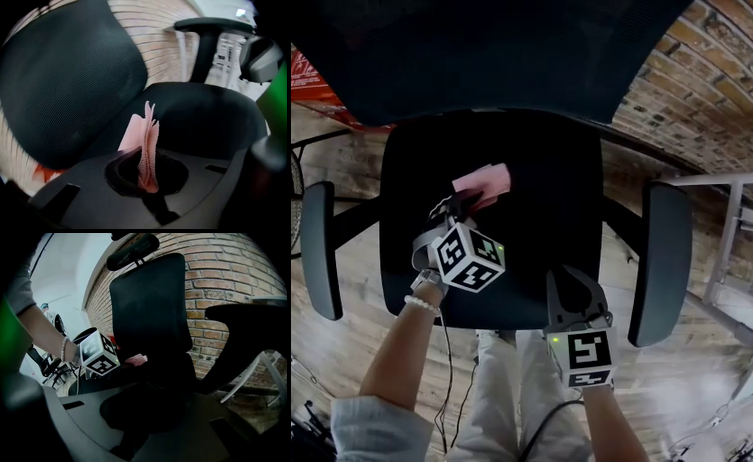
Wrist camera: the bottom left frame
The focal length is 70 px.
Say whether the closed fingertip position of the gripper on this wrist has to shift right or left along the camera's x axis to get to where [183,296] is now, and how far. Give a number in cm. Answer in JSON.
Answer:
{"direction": "right", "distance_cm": 16.7}

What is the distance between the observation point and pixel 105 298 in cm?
77.5

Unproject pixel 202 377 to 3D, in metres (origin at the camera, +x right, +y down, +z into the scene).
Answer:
(0.515, 0.275, 0.463)

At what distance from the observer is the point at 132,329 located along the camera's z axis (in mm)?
387

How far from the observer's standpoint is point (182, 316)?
247mm

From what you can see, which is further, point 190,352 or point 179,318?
point 190,352

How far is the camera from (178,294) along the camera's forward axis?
23.4cm

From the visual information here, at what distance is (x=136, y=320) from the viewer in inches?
14.28

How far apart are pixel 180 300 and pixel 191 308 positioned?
16.9cm

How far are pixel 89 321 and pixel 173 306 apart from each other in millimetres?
2567

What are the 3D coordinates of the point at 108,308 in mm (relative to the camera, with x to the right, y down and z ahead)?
(-545, -560, 846)

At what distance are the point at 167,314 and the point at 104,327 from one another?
4.366ft

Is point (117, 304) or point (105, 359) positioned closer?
point (105, 359)

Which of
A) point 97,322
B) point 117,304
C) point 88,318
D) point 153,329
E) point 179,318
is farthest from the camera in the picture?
point 88,318

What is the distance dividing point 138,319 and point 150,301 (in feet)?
0.377

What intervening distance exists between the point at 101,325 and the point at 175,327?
1491 mm

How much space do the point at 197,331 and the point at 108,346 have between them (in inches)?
19.37

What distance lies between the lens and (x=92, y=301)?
106.0 cm

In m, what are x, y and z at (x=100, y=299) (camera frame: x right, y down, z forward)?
(-0.740, -0.779, 0.865)

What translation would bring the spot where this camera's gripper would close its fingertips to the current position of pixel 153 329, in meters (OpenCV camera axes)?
(0.051, -0.138, 0.228)

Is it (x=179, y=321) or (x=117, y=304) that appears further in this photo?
(x=117, y=304)

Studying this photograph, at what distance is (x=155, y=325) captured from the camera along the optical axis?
32.4 cm

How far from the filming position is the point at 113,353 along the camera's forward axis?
0.516 ft

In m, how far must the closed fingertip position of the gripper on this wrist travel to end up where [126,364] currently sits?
0.169

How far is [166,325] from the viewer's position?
299 millimetres

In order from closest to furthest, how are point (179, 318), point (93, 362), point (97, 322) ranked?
point (93, 362)
point (179, 318)
point (97, 322)

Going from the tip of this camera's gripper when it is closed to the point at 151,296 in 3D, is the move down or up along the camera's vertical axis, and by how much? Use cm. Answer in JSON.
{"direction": "up", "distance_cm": 30.7}
